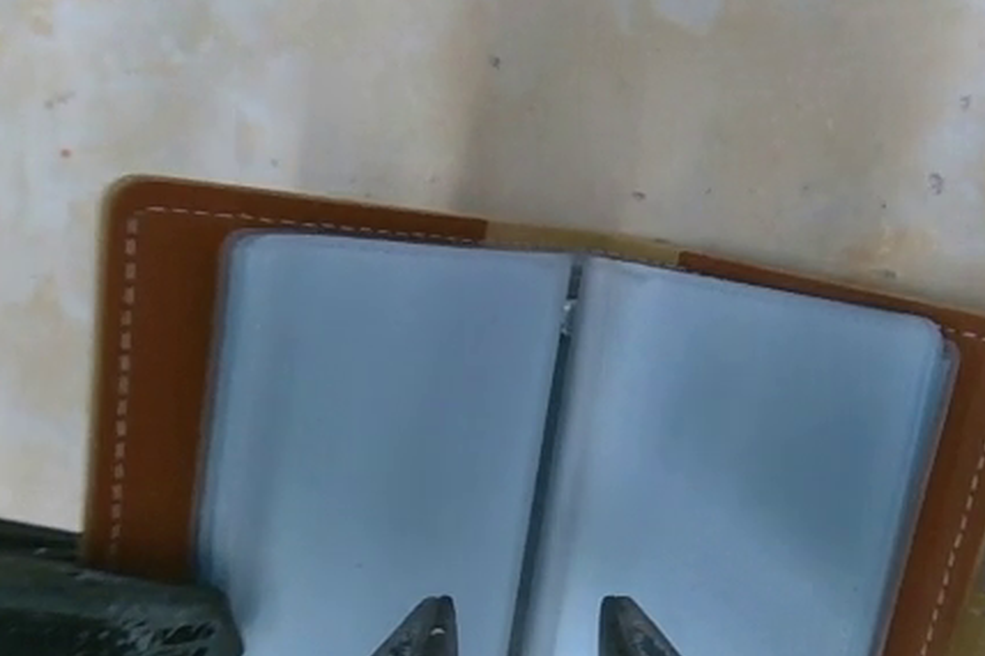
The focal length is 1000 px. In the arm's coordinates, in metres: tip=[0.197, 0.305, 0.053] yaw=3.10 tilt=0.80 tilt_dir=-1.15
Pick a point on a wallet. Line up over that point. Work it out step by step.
Wallet: at (530, 420)
Spot straight below the gripper: (589, 576)
Gap right in the picture ≈ -0.008 m
Gap up in the picture ≈ 0.027 m
Picture right, in the arm's axes = (cos(yaw), sin(yaw)) = (cos(3.10), sin(3.10)) = (-0.999, 0.042)
Picture up, in the arm's axes = (-sin(yaw), cos(yaw)) = (-0.042, -0.999)
Move = gap right × picture right + gap up × picture up = -0.008 × (-0.999, 0.042) + 0.027 × (-0.042, -0.999) = (0.007, -0.027) m
New position = tip + move = (0.197, 0.305) + (0.007, -0.027) = (0.204, 0.278) m
Length of the move = √(0.007² + (-0.027)²) = 0.028 m
Lined up before moving (within 0.02 m)? 0.028 ≥ 0.02, so no
